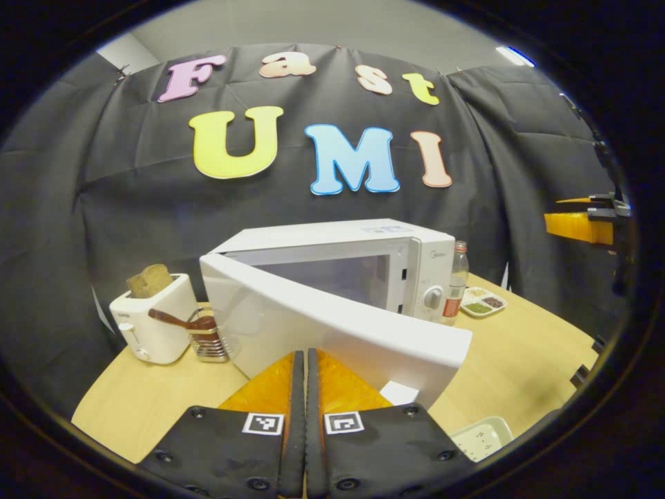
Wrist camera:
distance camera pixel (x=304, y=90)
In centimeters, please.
about 67.8 cm

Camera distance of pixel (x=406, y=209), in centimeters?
about 89.2 cm

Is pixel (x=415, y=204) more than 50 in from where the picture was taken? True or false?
false

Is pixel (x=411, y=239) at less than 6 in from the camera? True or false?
false

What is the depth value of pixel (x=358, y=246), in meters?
about 0.358 m

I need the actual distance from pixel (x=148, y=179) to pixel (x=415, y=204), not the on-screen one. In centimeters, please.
about 108.0 cm

